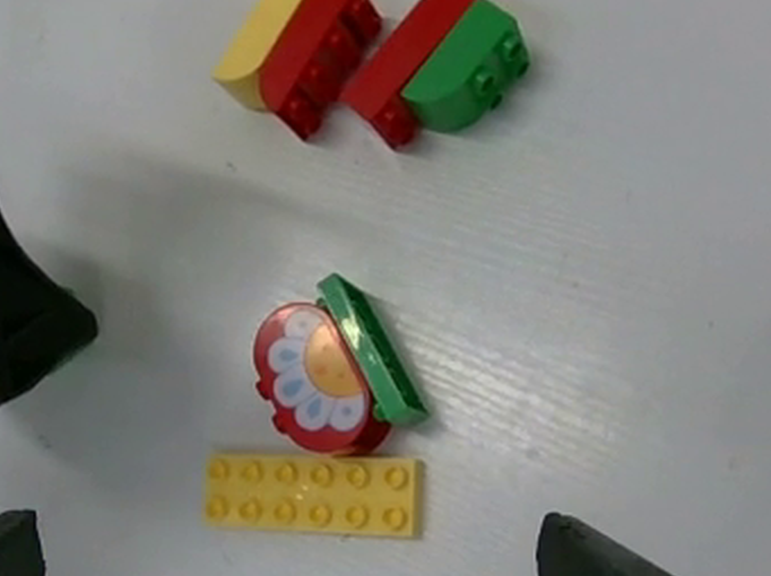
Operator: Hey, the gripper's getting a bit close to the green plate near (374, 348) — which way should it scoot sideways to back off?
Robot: Left
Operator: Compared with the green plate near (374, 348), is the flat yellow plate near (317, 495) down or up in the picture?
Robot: Down
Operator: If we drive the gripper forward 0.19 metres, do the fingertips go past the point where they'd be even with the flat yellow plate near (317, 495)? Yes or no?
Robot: Yes
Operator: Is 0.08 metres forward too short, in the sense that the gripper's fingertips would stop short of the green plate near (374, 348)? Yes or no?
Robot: Yes
